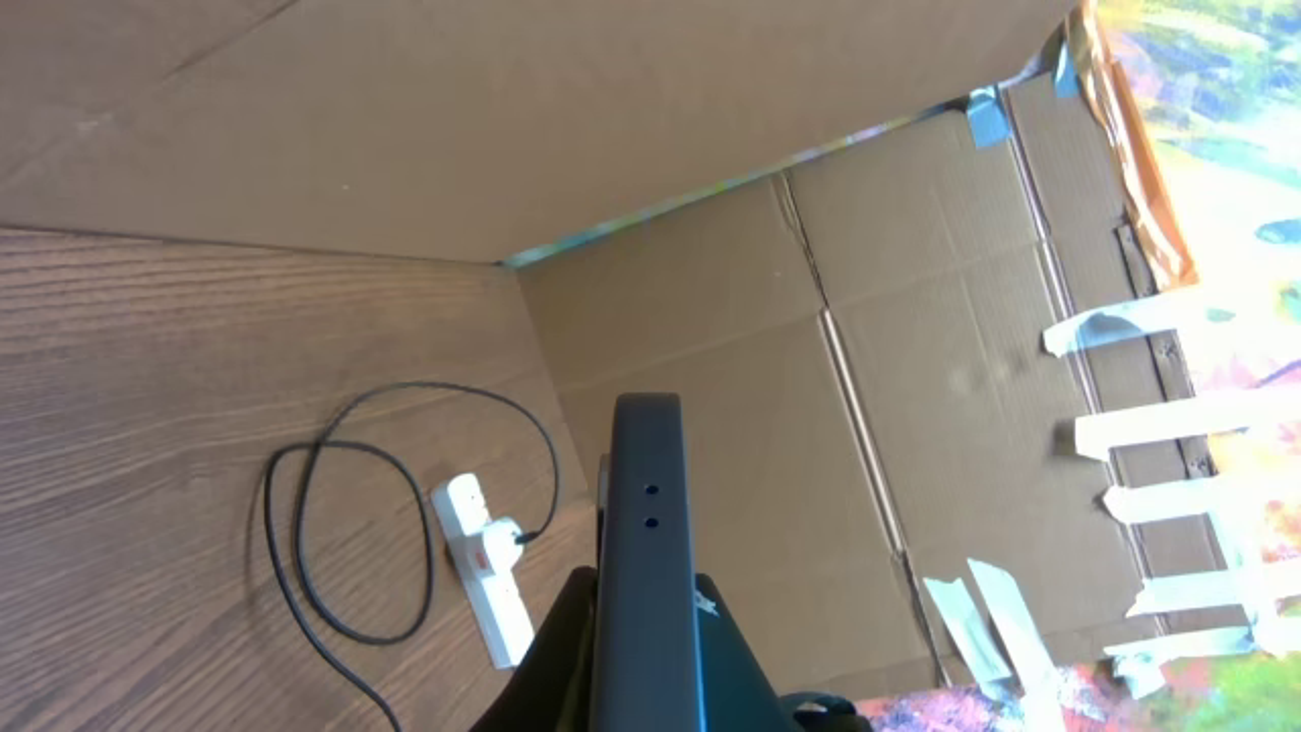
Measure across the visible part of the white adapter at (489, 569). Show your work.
Actual size ≈ 6.2 cm
Endpoints: (462, 579), (518, 559)
Size in the image = √((518 − 462)² + (579 − 559)²) = 59 px
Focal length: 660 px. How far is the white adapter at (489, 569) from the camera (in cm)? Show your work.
Depth = focal length × actual size / size in the image = 660 × 6.2 / 59 = 69.4 cm
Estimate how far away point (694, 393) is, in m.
1.019
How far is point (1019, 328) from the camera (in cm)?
91.0
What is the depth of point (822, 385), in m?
0.972
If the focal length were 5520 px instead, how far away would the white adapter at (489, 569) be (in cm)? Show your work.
Depth = focal length × actual size / size in the image = 5520 × 6.2 / 59 = 580.1 cm
